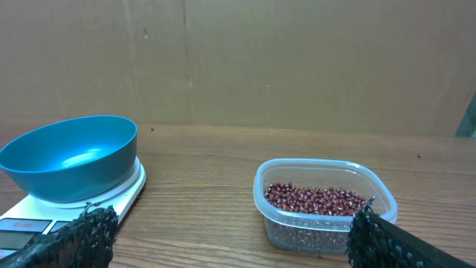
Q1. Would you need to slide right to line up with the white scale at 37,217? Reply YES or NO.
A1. NO

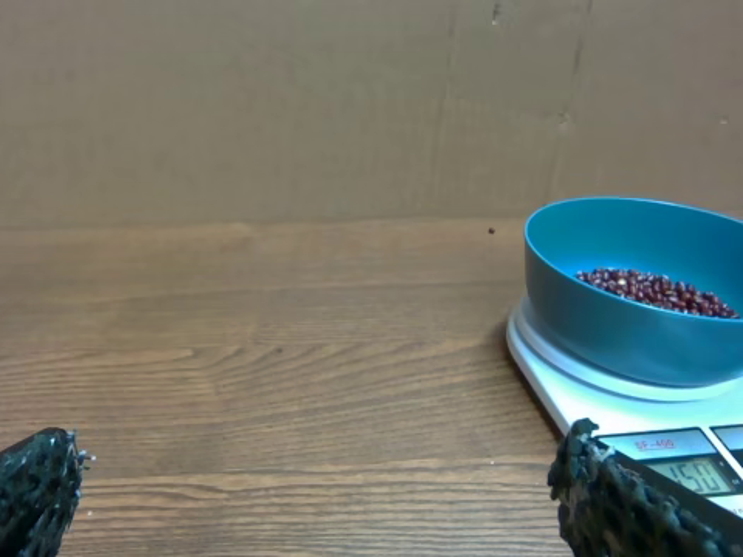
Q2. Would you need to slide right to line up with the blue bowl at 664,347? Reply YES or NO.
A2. YES

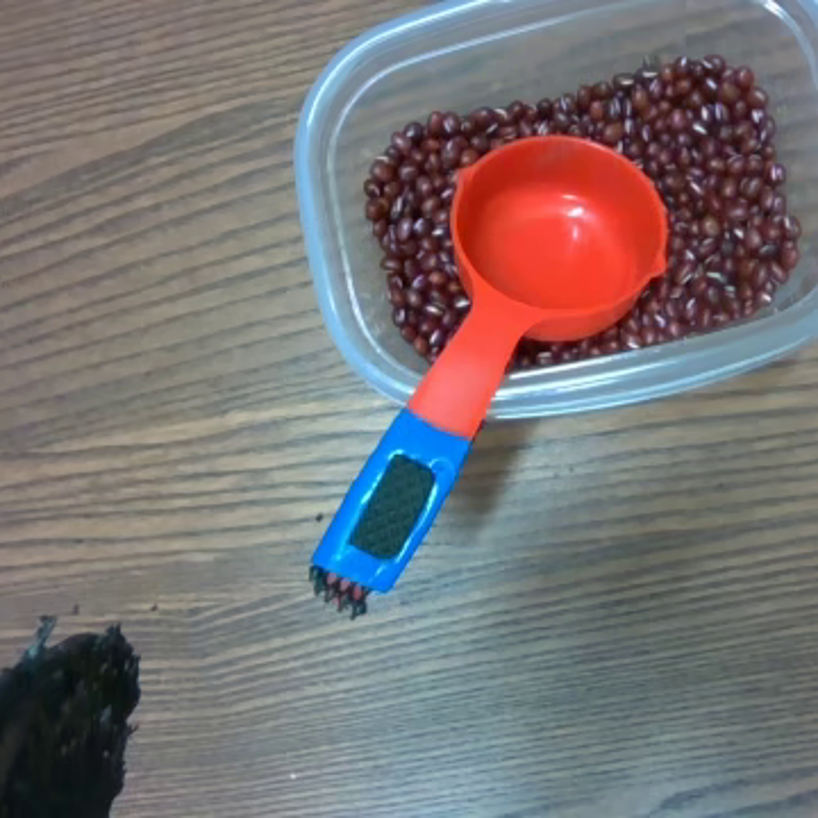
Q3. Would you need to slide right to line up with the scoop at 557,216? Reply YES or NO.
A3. YES

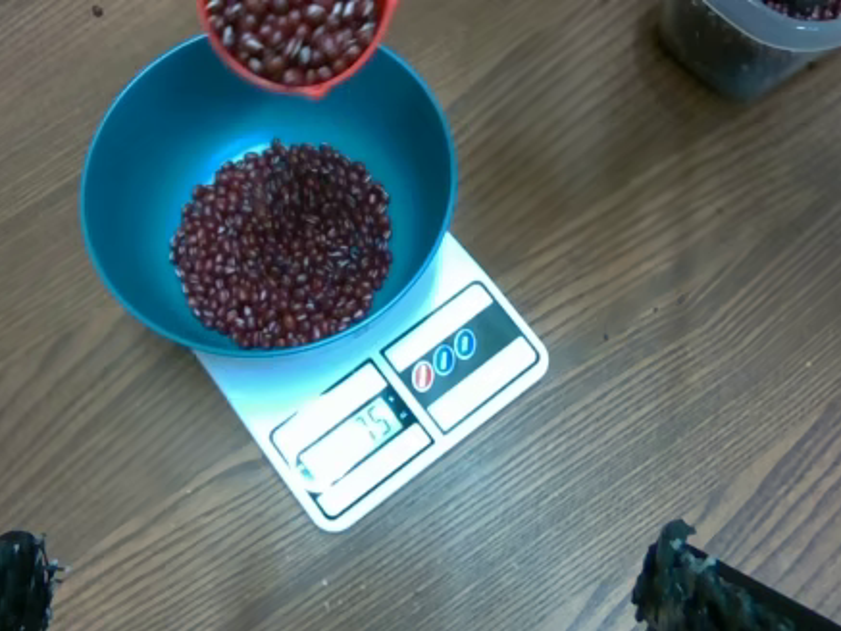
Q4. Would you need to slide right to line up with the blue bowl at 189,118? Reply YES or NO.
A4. NO

